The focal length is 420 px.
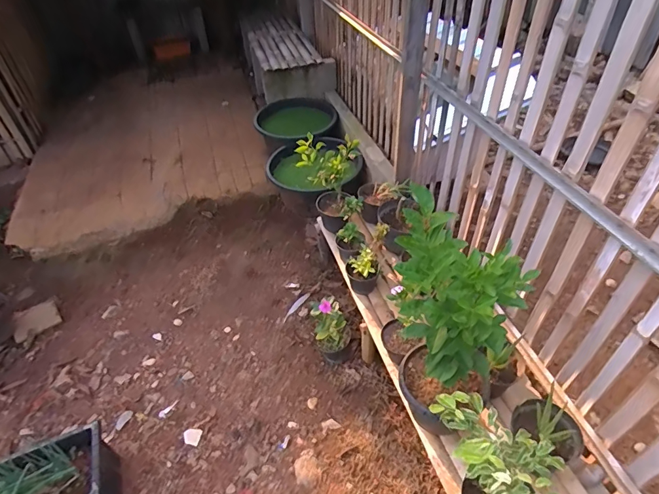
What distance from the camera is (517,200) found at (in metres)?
1.320

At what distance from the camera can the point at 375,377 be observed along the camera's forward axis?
1.627 metres

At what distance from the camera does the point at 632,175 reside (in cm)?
91.4

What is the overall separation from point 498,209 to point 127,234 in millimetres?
2056

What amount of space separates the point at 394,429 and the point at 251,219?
1.447m

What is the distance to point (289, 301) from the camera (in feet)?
6.550

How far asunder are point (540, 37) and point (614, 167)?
394 millimetres

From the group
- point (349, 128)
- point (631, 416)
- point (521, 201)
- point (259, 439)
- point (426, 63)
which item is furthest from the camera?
point (349, 128)

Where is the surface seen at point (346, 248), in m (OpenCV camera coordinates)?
(0.071, 0.007, 1.767)

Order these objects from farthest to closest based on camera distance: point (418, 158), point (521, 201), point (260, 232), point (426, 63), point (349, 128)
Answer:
1. point (349, 128)
2. point (260, 232)
3. point (418, 158)
4. point (426, 63)
5. point (521, 201)

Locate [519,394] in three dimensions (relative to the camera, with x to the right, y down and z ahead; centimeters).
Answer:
(61.0, 47.4, 133.2)

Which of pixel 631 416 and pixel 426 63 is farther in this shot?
pixel 426 63

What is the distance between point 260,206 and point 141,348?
104.1 centimetres

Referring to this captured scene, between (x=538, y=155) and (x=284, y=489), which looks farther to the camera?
(x=284, y=489)

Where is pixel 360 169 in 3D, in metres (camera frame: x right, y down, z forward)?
(0.179, -0.447, 2.391)

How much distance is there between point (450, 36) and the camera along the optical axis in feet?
4.812

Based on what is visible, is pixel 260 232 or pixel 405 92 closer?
pixel 405 92

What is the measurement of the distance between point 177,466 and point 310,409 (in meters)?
0.489

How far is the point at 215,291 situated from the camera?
2089 millimetres

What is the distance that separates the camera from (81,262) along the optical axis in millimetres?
2364

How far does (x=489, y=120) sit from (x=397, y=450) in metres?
1.139

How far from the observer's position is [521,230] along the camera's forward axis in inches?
52.08

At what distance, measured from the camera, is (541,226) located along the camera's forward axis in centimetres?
123.7
